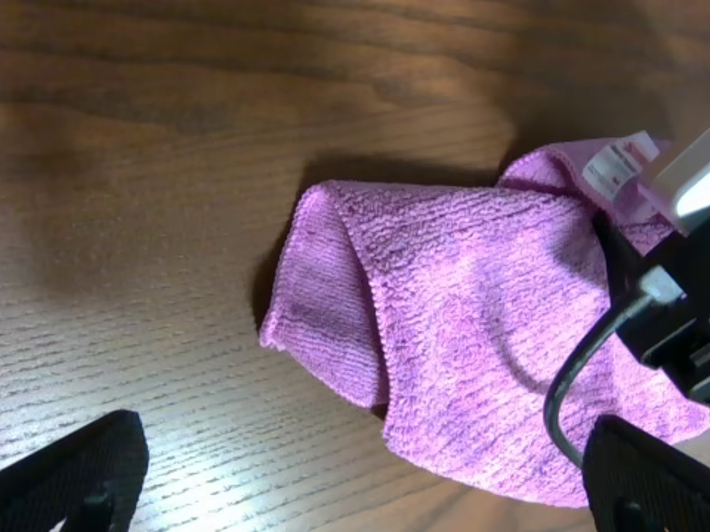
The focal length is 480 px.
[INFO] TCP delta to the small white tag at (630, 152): Right by 12.0 centimeters, up by 2.5 centimeters, forward by 14.0 centimeters
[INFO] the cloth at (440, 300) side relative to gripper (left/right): Right
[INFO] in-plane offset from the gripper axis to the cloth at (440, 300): Right by 3.2 centimeters, down by 2.2 centimeters
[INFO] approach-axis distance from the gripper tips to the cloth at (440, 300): 9.1 centimeters
